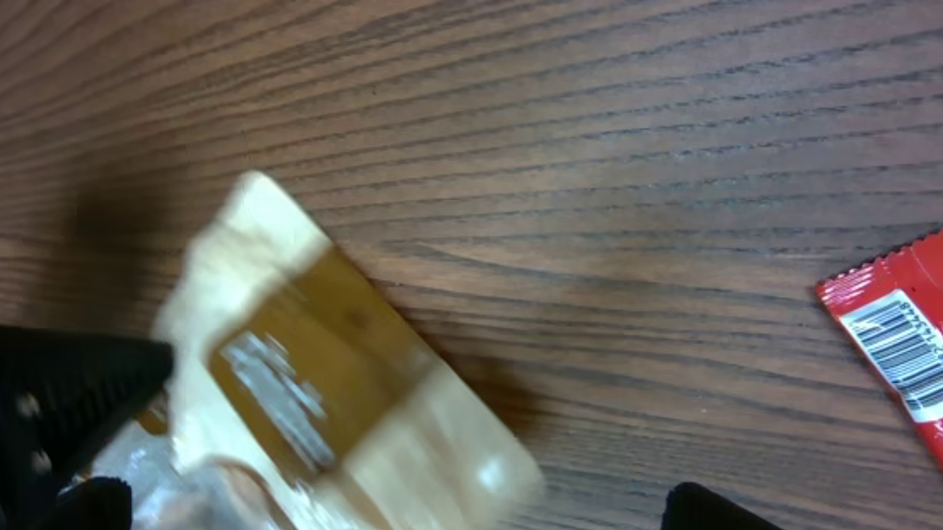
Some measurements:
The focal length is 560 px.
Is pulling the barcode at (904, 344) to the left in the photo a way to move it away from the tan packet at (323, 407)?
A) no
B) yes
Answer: A
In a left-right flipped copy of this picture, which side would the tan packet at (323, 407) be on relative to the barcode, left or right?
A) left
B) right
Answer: B
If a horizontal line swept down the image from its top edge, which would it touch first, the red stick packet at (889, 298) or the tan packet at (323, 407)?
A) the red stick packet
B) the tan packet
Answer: A
